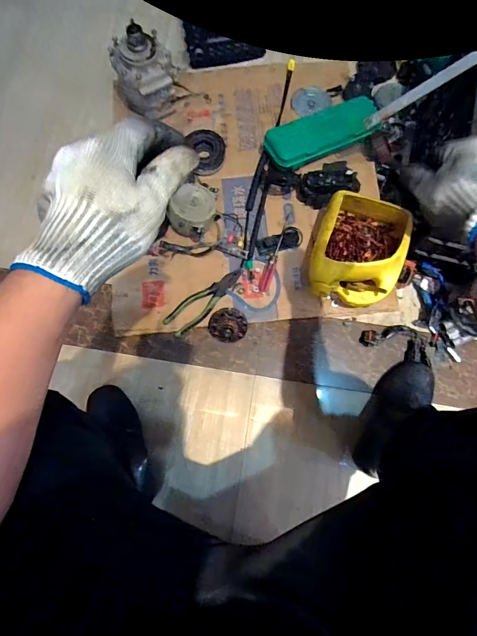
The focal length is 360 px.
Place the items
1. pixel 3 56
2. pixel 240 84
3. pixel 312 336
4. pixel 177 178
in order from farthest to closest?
pixel 3 56, pixel 240 84, pixel 312 336, pixel 177 178

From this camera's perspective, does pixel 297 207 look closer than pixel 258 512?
No

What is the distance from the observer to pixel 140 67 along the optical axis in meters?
0.803

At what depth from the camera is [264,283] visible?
788 millimetres

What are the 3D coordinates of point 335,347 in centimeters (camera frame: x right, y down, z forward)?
(20.7, 6.2, 76.3)

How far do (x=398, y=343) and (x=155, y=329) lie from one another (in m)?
0.524

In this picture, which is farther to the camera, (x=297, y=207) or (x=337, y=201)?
(x=297, y=207)

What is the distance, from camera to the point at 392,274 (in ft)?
2.327

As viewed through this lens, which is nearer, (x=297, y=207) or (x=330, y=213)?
(x=330, y=213)

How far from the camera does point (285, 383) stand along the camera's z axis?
74.6 cm

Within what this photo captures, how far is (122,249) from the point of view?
236 mm

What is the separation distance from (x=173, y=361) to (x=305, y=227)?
42.2 centimetres

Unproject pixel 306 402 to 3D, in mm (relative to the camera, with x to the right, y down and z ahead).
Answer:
(140, 176, 738)

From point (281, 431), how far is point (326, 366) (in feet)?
0.542

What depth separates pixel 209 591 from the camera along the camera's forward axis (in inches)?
13.51

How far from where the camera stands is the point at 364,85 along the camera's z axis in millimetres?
912

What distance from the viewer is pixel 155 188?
0.247m

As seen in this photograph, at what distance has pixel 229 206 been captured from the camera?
0.846 metres

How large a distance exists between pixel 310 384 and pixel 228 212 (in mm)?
436

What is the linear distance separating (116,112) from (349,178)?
639mm

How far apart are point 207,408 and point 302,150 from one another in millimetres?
608

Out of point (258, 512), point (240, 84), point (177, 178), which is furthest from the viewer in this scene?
point (240, 84)

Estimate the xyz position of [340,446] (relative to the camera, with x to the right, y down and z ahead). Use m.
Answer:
(0.208, 0.263, 0.726)
